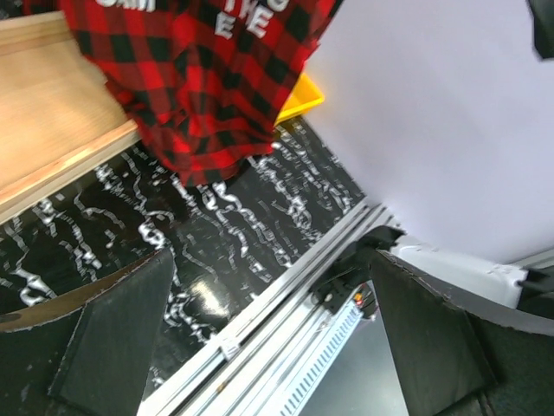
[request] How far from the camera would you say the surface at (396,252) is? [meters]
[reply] It's about 0.57 m away.
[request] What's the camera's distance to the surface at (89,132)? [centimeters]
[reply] Roughly 54 cm from the viewpoint.
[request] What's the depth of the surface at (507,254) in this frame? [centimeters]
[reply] Looks like 80 cm.
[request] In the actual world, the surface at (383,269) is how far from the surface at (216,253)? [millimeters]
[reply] It's about 458 mm.
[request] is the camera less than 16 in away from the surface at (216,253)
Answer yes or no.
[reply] no
